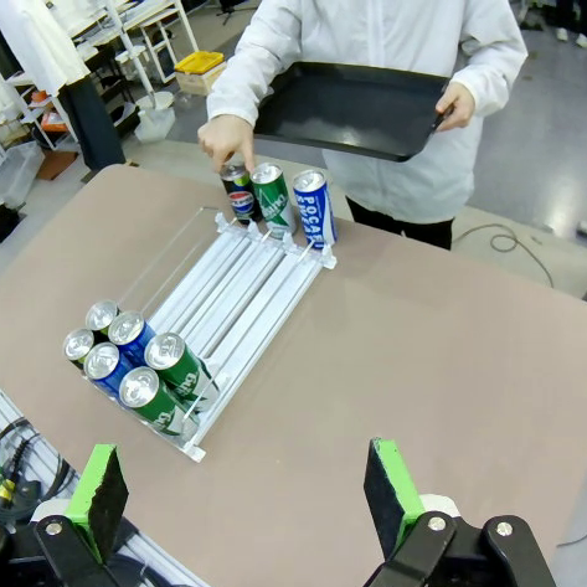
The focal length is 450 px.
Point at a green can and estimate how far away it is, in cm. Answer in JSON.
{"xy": [168, 354], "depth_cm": 52.1}
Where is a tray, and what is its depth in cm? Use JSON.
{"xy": [366, 111], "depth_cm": 64.8}
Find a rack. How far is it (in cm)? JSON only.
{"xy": [222, 288], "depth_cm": 74.2}
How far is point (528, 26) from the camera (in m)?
2.85
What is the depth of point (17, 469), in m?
0.81
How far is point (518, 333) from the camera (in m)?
0.56
